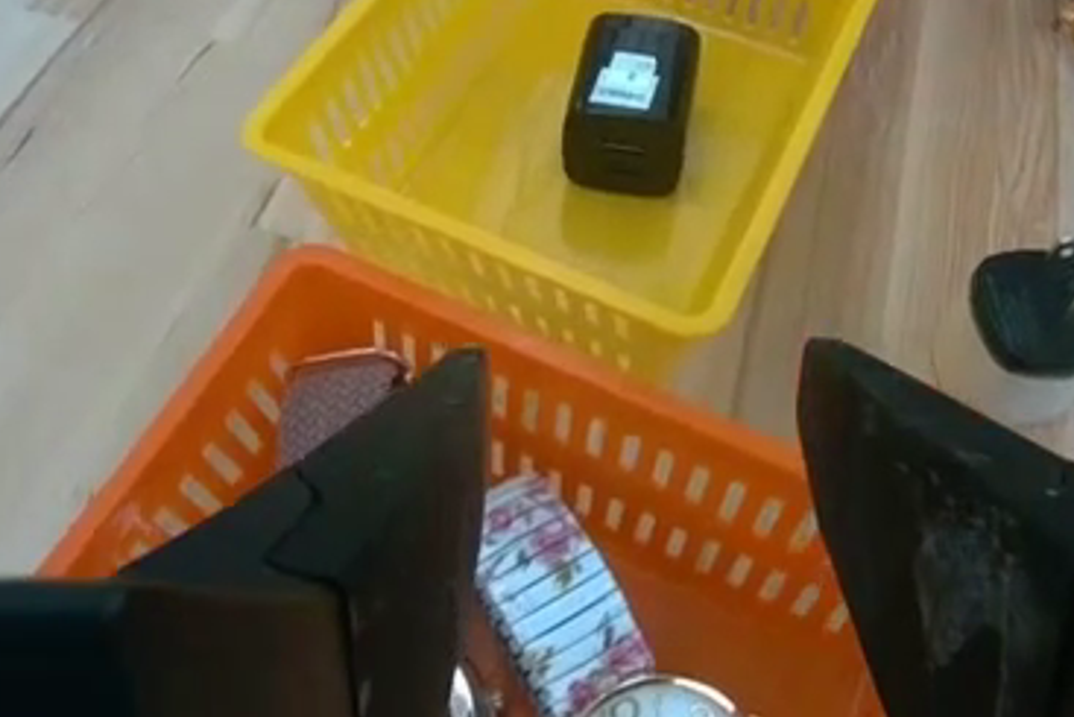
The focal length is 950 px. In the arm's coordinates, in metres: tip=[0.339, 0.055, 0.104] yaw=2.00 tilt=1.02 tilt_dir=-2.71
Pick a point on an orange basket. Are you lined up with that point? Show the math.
Orange basket: pixel (683, 487)
Where the gripper would land if lowered vertically: (630, 598)
Offset right in the image ≈ 0.011 m
Offset up in the image ≈ 0.019 m
Image right, in the arm's axes = (cos(yaw), sin(yaw)) = (cos(2.00), sin(2.00)) = (-0.416, 0.909)
Image up, in the arm's axes = (-sin(yaw), cos(yaw)) = (-0.909, -0.416)
Move = offset right · image right + offset up · image up = 0.011 · (-0.416, 0.909) + 0.019 · (-0.909, -0.416) = (-0.022, 0.002) m
Goal = tip + move = (0.339, 0.055) + (-0.022, 0.002) = (0.317, 0.057) m
Distance to move = √((-0.022)² + 0.002²) = 0.022 m
Lined up (within 0.02 m)? 0.022 ≥ 0.02, so no
